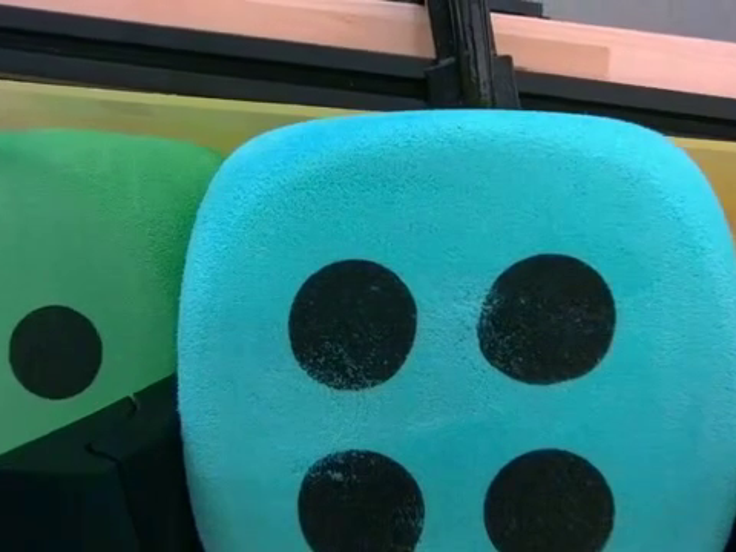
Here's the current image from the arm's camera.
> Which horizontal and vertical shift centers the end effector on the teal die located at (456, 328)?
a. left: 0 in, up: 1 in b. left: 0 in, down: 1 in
a.
